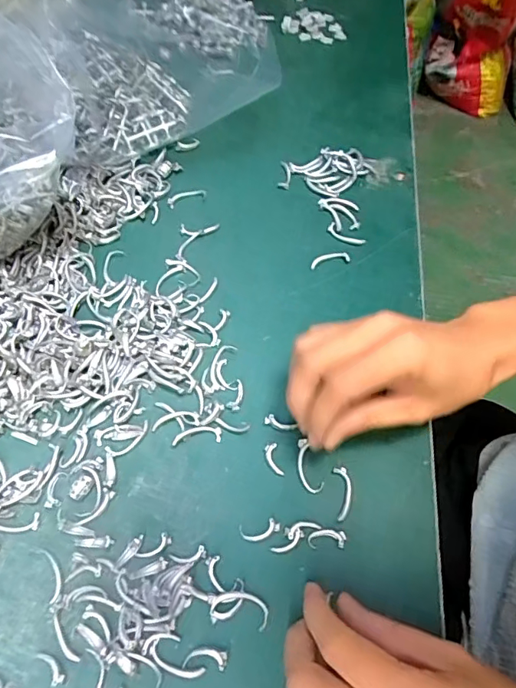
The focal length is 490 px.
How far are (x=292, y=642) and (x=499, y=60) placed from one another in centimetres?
181.6

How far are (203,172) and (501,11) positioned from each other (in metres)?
1.460

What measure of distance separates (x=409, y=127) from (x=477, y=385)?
275 millimetres

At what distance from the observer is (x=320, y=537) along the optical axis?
0.893 feet

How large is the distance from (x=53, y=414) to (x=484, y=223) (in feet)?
4.385

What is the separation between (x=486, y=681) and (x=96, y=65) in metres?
0.459

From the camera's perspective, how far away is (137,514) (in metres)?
0.279

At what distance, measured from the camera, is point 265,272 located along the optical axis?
36.5cm

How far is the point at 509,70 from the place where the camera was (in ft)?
5.128

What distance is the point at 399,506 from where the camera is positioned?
0.932 ft

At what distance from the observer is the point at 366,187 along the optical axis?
40.2 centimetres

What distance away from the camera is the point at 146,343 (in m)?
0.325

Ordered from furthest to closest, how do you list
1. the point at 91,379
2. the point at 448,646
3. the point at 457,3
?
the point at 457,3, the point at 91,379, the point at 448,646

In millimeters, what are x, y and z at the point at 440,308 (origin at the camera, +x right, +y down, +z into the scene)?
(442, -86, 1193)

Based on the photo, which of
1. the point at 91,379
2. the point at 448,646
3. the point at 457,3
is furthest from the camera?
the point at 457,3

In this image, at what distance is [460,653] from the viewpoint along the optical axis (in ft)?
0.717

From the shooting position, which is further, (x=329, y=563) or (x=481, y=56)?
(x=481, y=56)

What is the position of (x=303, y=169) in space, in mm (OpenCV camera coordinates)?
(37, -144, 406)

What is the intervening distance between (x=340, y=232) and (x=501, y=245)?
1.095 meters

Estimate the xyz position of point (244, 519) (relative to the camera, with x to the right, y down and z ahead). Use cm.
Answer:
(-0.7, 9.9, 27.8)

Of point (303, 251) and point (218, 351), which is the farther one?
point (303, 251)

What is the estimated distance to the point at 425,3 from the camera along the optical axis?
149.9 cm

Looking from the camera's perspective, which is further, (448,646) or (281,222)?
(281,222)
